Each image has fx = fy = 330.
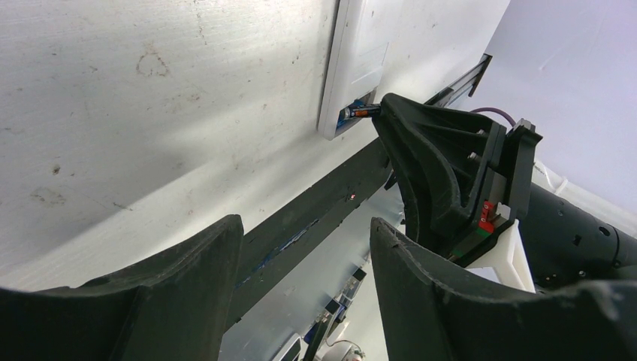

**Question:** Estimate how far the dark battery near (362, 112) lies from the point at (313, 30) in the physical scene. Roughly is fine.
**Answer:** About 8 centimeters apart.

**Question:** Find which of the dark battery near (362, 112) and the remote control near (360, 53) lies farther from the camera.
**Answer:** That would be the dark battery.

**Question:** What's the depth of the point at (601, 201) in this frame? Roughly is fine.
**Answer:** Its depth is about 65 centimeters.

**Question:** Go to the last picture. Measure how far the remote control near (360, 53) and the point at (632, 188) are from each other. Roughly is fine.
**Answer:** Roughly 72 centimeters in a straight line.

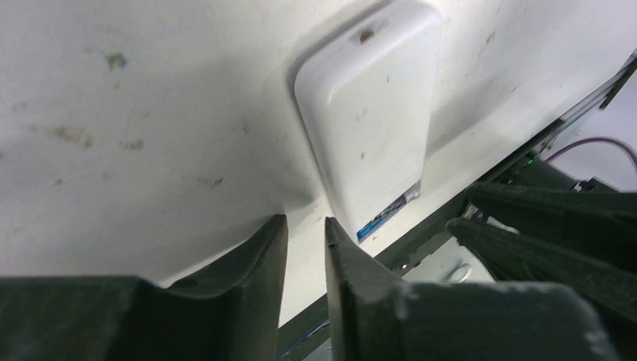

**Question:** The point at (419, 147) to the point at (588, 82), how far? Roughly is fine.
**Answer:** Close to 37 centimeters.

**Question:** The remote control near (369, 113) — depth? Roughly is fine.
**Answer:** 11 centimeters from the camera.

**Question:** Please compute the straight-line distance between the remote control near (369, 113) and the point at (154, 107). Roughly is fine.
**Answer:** It's about 6 centimeters.

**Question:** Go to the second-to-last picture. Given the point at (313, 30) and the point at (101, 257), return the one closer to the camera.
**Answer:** The nearer one is the point at (101, 257).

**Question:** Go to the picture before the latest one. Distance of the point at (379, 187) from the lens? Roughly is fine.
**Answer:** 51 centimeters, roughly.

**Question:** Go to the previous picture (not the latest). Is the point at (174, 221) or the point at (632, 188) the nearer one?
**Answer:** I'd say the point at (174, 221).

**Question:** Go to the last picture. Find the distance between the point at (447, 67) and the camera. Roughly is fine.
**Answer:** 16 centimeters.

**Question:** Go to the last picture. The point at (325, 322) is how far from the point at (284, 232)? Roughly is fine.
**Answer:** Around 20 centimeters, point to point.

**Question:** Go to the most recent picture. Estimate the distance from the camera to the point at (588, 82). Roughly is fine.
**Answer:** Roughly 38 centimeters from the viewpoint.

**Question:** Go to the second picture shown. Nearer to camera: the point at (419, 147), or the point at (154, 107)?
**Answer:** The point at (154, 107) is the nearer one.

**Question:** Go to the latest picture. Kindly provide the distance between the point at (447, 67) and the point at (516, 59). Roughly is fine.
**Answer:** approx 8 centimeters

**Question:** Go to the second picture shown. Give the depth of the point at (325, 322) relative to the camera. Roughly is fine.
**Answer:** About 31 centimeters from the camera.

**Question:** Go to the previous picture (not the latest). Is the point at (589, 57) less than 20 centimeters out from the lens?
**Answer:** No

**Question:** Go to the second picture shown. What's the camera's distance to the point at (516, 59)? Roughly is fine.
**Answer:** Depth: 21 centimeters.

